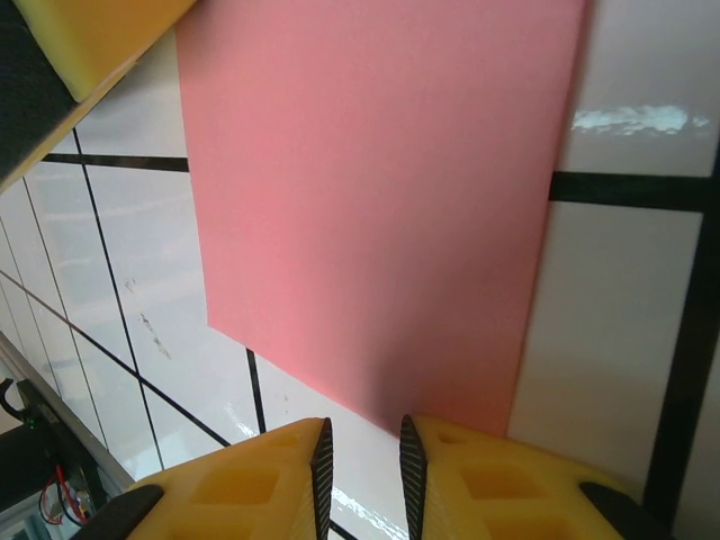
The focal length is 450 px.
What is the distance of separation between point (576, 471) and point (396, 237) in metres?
0.047

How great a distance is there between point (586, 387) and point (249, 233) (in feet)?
0.267

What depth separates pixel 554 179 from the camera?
0.060 meters

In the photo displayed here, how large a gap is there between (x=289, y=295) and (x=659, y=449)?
0.077 metres

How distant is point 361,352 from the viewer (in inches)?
3.80

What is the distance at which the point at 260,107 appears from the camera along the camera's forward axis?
9.5cm

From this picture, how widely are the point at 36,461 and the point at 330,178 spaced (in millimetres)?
446

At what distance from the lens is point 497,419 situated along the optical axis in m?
0.078

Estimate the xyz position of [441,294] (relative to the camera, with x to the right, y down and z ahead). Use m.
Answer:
(0.014, 0.003, 0.078)

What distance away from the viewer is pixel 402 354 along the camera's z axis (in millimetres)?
89

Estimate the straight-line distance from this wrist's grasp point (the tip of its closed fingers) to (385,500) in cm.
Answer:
2.5

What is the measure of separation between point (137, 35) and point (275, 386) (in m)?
0.090

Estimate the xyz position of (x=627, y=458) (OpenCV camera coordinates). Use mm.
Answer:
(39, 27, 64)

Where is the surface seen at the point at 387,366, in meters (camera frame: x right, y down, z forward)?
(0.006, 0.019, 0.092)

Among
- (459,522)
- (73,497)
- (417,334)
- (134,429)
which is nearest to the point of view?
(459,522)

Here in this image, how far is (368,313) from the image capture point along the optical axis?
0.300 feet

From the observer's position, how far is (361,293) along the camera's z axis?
91mm

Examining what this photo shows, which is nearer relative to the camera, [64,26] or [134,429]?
[64,26]

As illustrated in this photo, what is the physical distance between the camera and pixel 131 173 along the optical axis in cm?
14.8

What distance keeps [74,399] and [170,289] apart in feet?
0.824

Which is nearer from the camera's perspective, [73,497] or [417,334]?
[417,334]

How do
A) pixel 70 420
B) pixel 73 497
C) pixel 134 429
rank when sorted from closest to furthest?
pixel 134 429, pixel 70 420, pixel 73 497

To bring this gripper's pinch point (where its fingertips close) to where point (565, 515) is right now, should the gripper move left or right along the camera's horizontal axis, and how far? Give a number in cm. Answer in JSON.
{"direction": "right", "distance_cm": 2.4}

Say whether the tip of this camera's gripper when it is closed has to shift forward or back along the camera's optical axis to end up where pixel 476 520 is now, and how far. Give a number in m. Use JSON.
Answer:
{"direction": "back", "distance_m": 0.038}

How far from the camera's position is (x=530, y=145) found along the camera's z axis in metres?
0.060

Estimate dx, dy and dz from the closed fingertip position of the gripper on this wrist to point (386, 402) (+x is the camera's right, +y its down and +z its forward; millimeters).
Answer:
(4, -7, 3)

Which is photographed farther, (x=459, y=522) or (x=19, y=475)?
(x=19, y=475)
